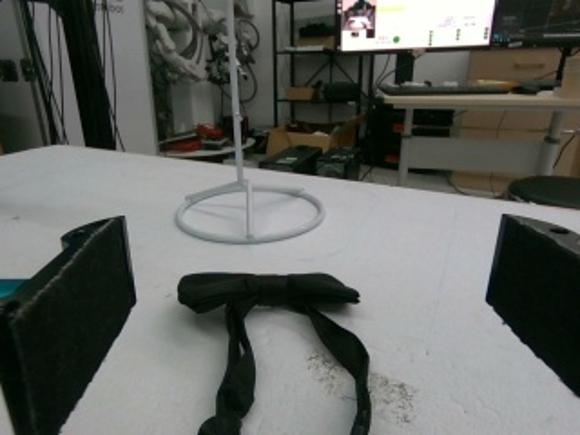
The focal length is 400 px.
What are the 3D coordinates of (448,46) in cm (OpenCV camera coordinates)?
(62.7, -68.0, 159.2)

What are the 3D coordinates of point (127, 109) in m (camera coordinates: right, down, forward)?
(-0.979, -0.650, 2.317)

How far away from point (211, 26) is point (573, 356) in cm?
322.9

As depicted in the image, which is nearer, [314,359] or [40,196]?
[314,359]

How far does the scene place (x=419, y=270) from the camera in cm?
26.9

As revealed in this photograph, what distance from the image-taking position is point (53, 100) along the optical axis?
1.76 meters

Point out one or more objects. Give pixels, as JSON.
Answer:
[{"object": "black bow tie", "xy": [270, 292]}]

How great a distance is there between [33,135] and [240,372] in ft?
7.59

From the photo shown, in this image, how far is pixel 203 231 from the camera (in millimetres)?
330

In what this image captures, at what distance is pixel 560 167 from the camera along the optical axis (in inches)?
85.07

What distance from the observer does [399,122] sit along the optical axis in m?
2.76

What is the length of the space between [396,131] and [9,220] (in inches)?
106.72

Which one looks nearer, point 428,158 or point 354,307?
point 354,307

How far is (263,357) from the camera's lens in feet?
0.62

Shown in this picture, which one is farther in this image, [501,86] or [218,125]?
[218,125]

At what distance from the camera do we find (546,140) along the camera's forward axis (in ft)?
5.45

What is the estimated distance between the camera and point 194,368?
0.599ft

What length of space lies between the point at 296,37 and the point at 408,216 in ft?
10.60
